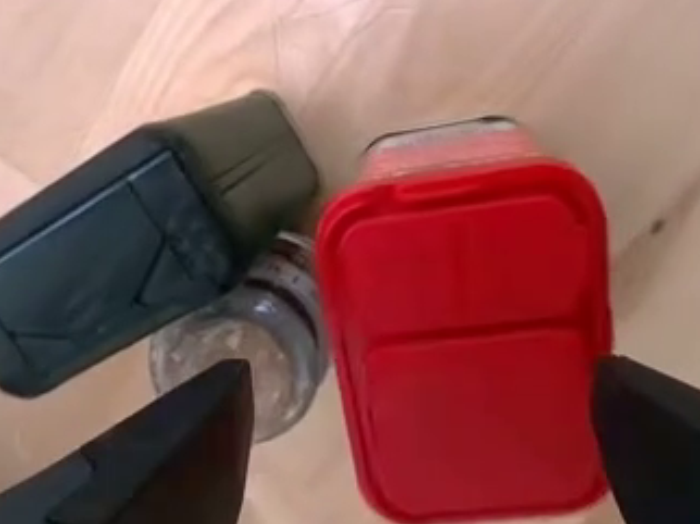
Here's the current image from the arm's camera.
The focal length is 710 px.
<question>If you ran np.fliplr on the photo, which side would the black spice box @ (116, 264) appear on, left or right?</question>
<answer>Right</answer>
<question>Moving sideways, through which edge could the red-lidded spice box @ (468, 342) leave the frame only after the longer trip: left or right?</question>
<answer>Left</answer>
